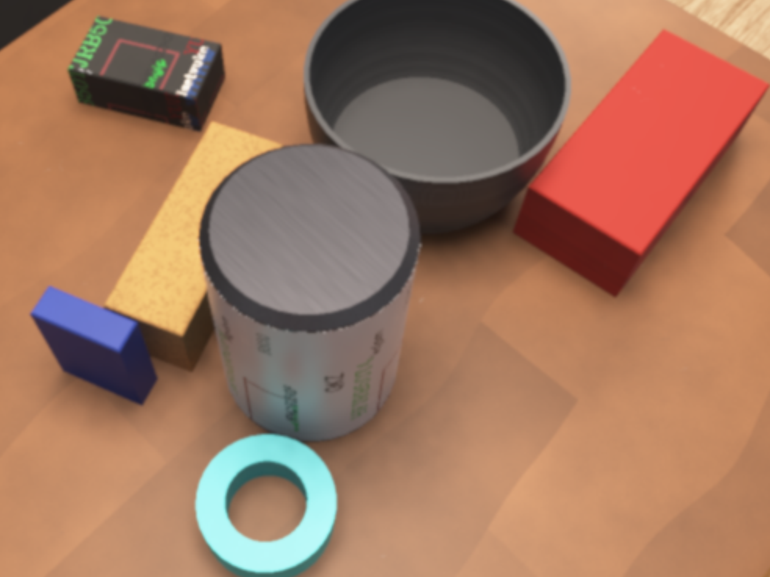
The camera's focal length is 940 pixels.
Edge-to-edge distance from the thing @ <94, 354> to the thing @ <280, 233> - 3 centimeters
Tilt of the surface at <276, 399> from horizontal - 90 deg
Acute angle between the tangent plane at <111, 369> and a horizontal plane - 90 deg
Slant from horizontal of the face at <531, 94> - 77 deg
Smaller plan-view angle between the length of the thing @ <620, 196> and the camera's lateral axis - 53 deg
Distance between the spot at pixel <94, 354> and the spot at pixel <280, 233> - 10 centimeters
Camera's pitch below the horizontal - 61 deg
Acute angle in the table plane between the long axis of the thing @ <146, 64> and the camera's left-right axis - 15 deg
